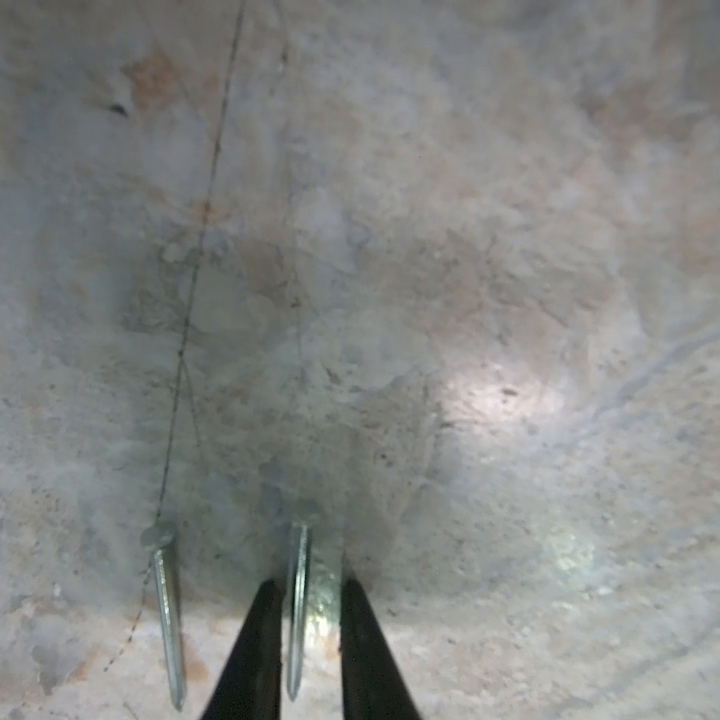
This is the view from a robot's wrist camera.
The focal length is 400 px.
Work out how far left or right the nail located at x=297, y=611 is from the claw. left by 3 millimetres
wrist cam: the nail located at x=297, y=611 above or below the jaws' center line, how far down by 4 millimetres
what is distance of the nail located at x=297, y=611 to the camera 96 millimetres
